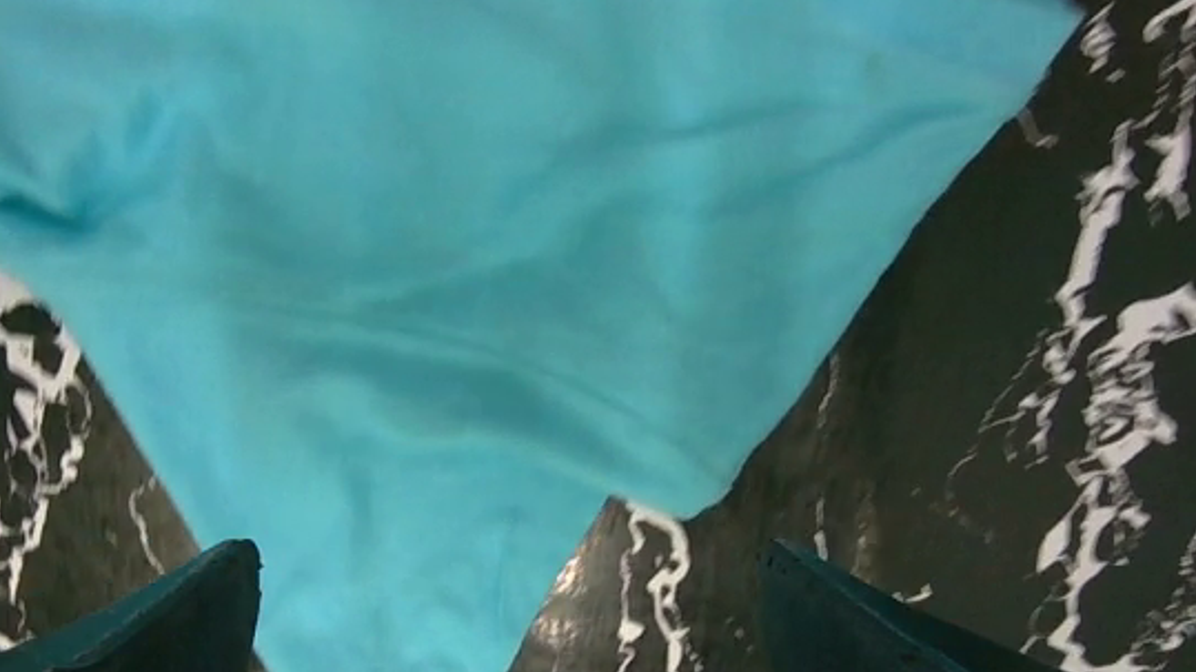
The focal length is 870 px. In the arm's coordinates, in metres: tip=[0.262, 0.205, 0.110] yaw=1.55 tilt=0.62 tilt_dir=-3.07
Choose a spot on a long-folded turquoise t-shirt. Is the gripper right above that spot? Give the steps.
Long-folded turquoise t-shirt: pixel (447, 229)
Going straight down, the gripper lands at: (528, 439)
Gap right in the image ≈ -0.020 m
Gap up in the image ≈ 0.056 m
Image right, in the arm's axes = (cos(yaw), sin(yaw)) = (cos(1.55), sin(1.55)) = (0.021, 1.000)
Image up, in the arm's axes = (-sin(yaw), cos(yaw)) = (-1.000, 0.021)
Move = gap right × image right + gap up × image up = -0.020 × (0.021, 1.000) + 0.056 × (-1.000, 0.021) = (-0.056, -0.019) m
Target = tip + move = (0.262, 0.205) + (-0.056, -0.019) = (0.206, 0.186) m
Distance to move = √((-0.056)² + (-0.019)²) = 0.059 m
Lined up (within 0.02 m)? 0.059 ≥ 0.02, so no
